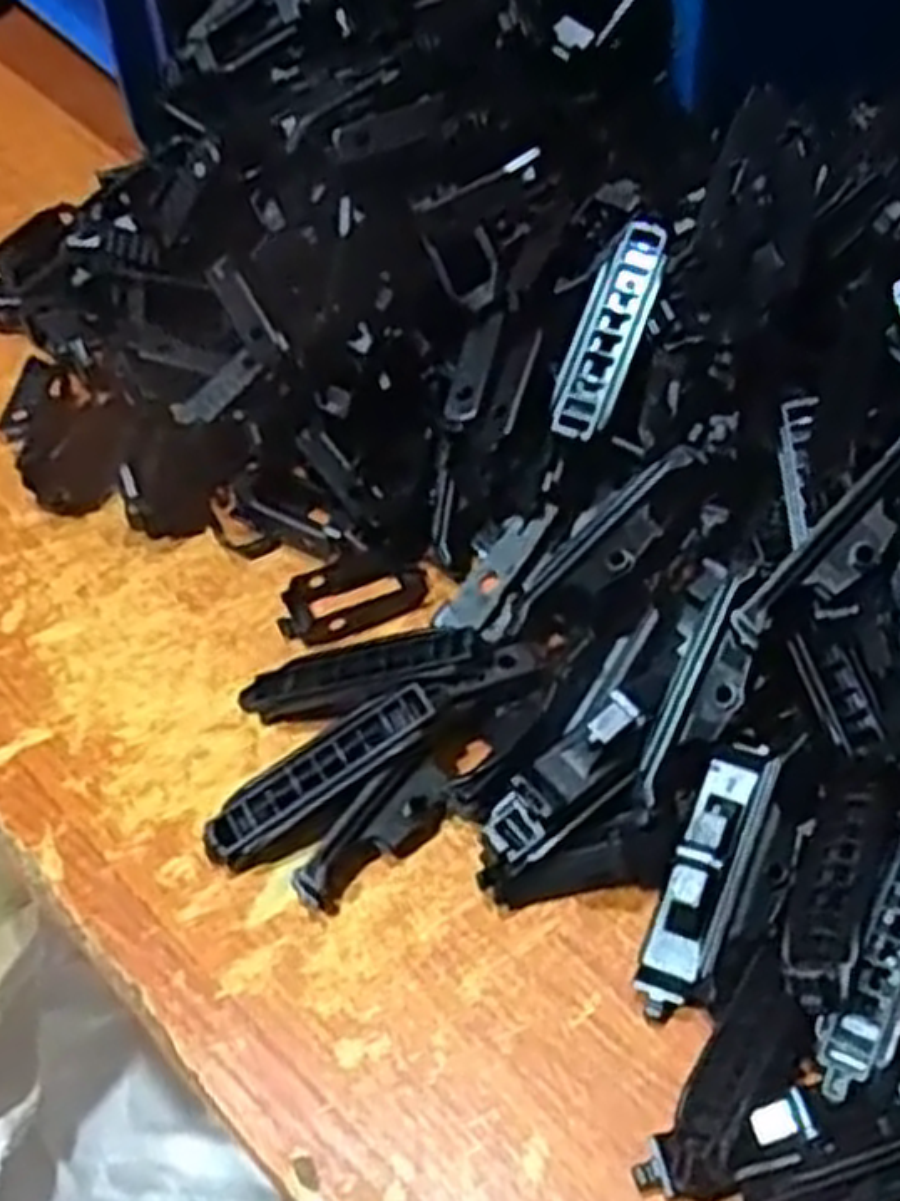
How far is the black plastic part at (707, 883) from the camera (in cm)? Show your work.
Opposite edges: (760, 748), (663, 1020)
Real size ~ 8.1 cm
Size in the image = sqrt((760 - 663)**2 + (1020 - 748)**2) = 289 px
Focal length ~ 1230 px
Distance from the camera = focal length * real size / size in the image = 1230 * 8.1 / 289 = 34.5 cm
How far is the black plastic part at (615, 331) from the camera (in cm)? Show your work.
Opposite edges: (651, 221), (565, 438)
Real size ~ 7.4 cm
Size in the image = sqrt((651 - 565)**2 + (438 - 221)**2) = 233 px
Distance from the camera = focal length * real size / size in the image = 1230 * 7.4 / 233 = 39.1 cm
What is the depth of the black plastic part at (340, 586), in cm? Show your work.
Opposite edges: (279, 628), (424, 570)
Real size ~ 5.4 cm
Size in the image = sqrt((424 - 279)**2 + (628 - 570)**2) = 156 px
Distance from the camera = focal length * real size / size in the image = 1230 * 5.4 / 156 = 42.6 cm
